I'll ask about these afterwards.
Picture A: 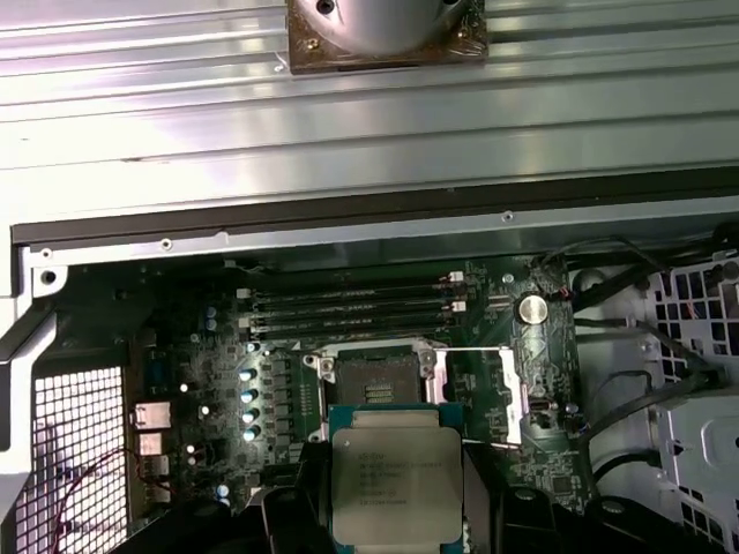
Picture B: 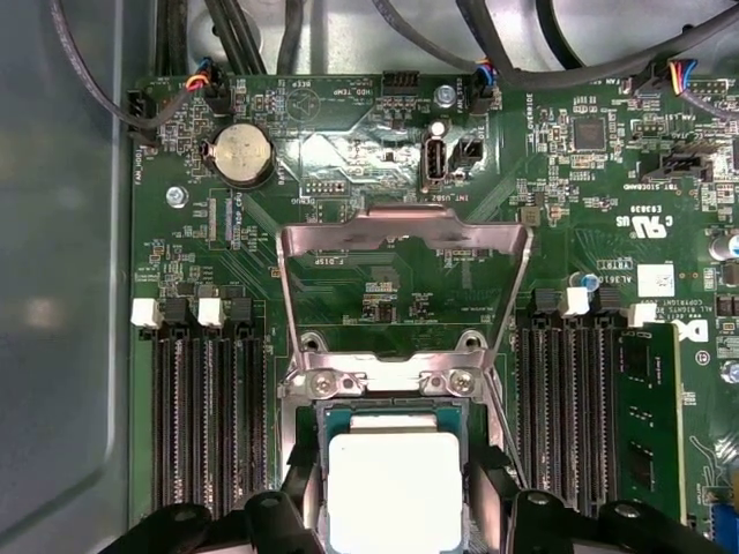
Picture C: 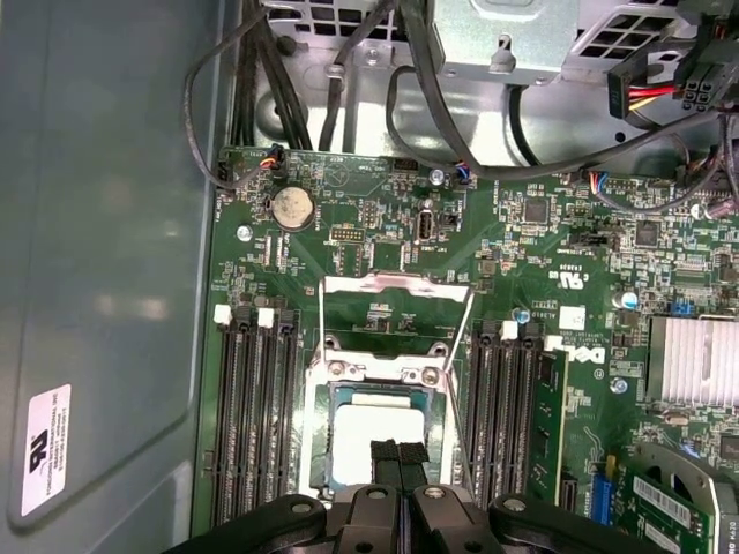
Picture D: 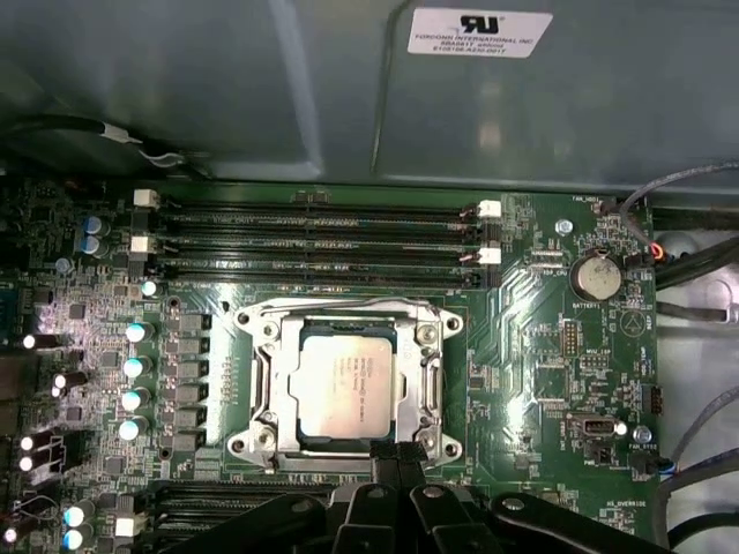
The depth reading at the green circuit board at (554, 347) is 20.9 centimetres.
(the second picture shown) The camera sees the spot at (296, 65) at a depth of 17.8 centimetres.
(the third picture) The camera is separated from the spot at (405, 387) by 22.6 centimetres.
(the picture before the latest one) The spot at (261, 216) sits 23.0 centimetres from the camera.
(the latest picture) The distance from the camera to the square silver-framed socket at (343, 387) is 19.6 centimetres.
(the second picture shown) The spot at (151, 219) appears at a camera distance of 15.9 centimetres.
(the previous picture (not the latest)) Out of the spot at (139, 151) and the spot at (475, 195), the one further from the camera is the spot at (475, 195).
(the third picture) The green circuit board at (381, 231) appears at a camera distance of 23.1 centimetres.
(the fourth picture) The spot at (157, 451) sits 19.9 centimetres from the camera.
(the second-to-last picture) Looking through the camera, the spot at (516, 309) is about 23.1 centimetres away.
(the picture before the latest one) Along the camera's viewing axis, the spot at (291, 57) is 24.8 centimetres out.
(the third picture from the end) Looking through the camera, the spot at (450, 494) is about 14.5 centimetres away.
